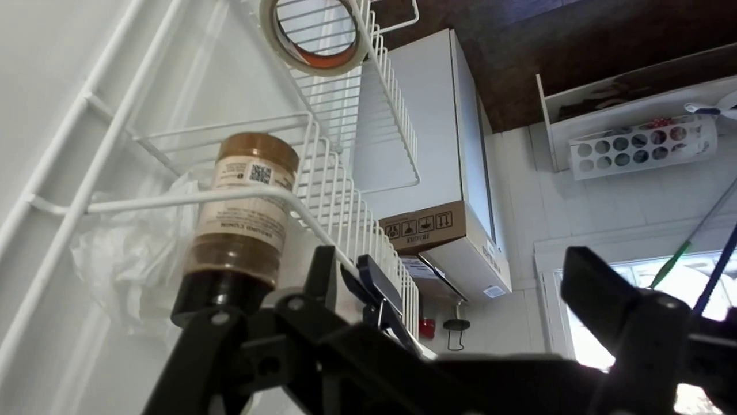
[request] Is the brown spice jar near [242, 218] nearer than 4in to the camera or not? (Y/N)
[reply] N
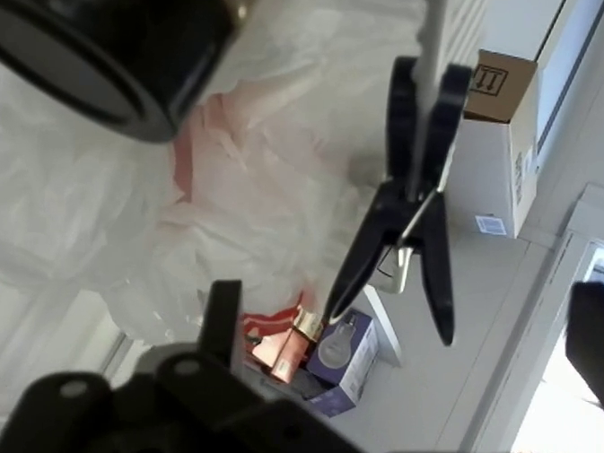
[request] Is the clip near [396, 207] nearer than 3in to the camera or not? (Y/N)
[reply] N
